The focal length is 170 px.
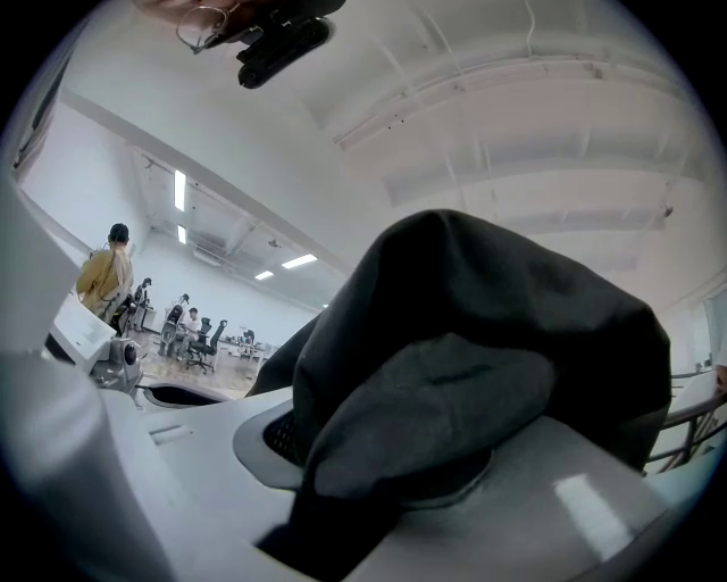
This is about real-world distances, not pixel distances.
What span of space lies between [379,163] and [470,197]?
143.0 cm

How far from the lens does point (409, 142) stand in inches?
63.72

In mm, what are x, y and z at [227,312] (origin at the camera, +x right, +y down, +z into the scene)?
(-4173, 605, 4442)

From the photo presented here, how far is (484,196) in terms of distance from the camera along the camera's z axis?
6.683 ft

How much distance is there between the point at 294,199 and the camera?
130.6cm

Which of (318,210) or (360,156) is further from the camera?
(360,156)

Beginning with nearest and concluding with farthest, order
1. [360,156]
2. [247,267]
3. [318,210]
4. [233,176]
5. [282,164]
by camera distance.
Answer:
[233,176] < [282,164] < [318,210] < [360,156] < [247,267]

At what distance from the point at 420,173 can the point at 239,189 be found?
2.166 meters

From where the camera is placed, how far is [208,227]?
138.56 inches

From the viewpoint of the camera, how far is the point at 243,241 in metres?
3.992

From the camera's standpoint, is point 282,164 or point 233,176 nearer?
point 233,176

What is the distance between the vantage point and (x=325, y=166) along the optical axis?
150.6 cm

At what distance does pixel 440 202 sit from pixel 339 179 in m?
1.657

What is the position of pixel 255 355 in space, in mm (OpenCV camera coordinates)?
(-3373, 1952, 4630)

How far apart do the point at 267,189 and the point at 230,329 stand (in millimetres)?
5109

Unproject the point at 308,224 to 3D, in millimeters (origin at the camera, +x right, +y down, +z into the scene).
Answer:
(-495, -606, 1435)

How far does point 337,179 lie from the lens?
5.442ft

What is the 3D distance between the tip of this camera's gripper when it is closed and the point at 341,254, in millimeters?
1741

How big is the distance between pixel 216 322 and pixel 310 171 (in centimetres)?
518.8

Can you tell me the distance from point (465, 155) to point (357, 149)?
1.346 m

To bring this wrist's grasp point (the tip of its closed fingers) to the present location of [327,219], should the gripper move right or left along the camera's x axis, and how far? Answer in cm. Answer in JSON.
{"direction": "left", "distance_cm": 35.0}

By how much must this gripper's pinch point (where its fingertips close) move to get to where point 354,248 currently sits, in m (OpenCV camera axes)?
(-0.095, -0.558, 1.827)

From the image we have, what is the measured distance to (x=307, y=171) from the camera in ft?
4.463

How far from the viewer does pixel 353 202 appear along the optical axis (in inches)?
74.14

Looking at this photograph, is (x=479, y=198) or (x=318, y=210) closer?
(x=318, y=210)

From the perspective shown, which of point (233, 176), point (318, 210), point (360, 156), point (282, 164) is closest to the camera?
point (233, 176)
